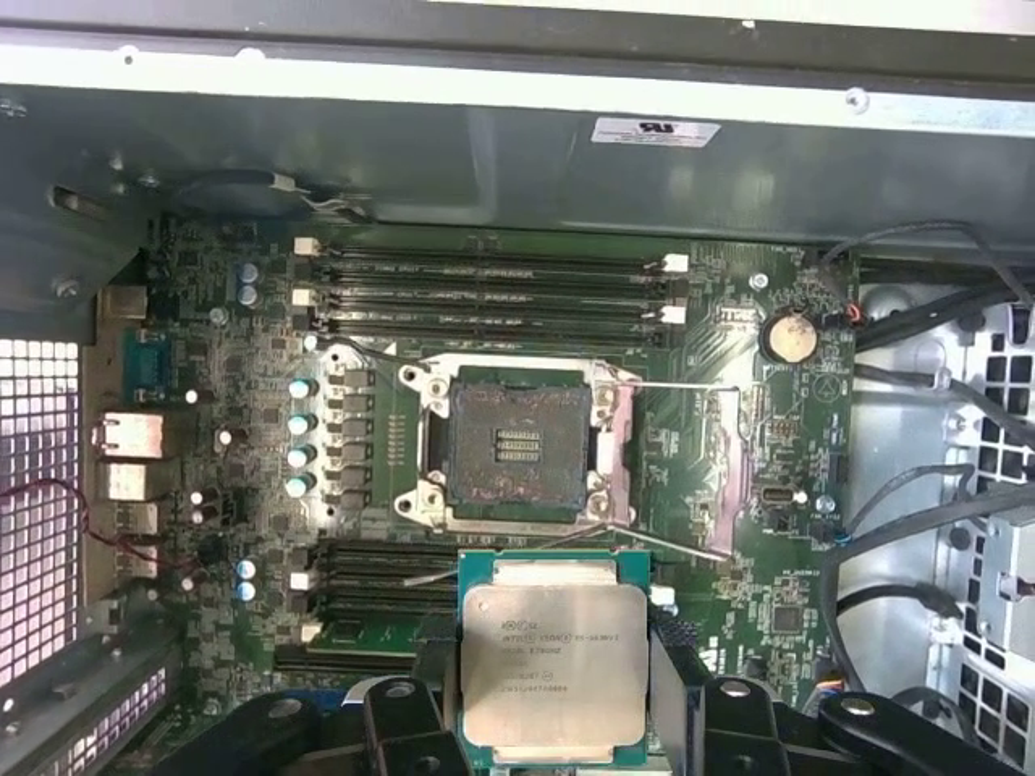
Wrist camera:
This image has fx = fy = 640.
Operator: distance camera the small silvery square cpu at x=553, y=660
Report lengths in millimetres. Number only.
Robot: 143
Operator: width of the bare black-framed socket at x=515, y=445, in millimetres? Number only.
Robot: 58
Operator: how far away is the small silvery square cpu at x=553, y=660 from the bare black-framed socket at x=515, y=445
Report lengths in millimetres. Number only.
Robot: 136
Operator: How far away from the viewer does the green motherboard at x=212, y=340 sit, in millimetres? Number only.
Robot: 273
